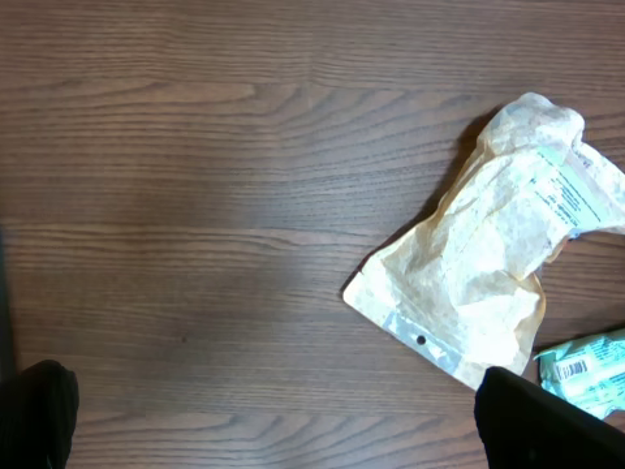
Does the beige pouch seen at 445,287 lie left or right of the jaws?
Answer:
The beige pouch seen at 445,287? right.
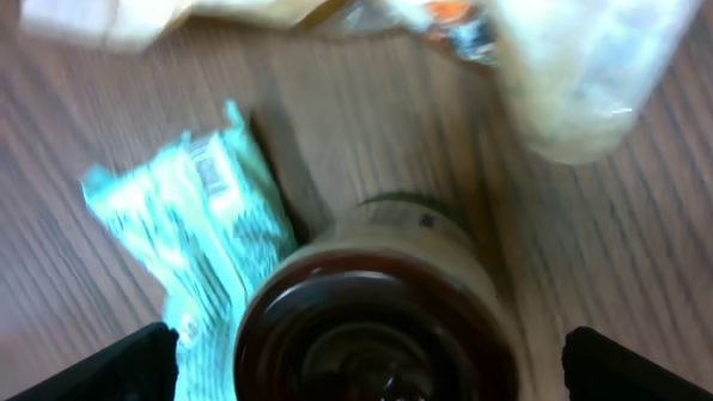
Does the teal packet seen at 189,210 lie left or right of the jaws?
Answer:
The teal packet seen at 189,210? left.
